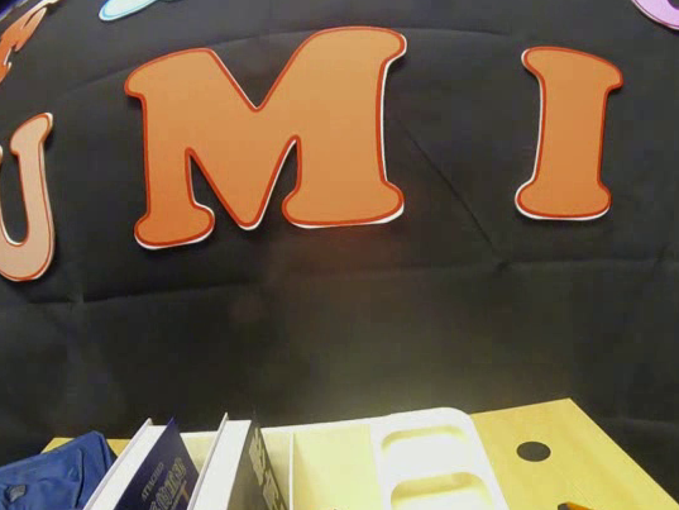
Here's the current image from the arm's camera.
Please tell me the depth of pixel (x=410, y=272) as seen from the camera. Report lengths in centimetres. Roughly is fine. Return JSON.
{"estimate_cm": 55}
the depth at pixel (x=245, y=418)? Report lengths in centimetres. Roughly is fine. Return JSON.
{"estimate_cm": 64}
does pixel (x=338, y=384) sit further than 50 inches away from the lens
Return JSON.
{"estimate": false}
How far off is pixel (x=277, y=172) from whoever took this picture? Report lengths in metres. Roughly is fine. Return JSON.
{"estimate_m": 0.49}
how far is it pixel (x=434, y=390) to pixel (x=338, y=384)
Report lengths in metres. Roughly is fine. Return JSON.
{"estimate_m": 0.16}
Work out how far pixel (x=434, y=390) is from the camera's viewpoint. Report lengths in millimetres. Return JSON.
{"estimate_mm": 611}
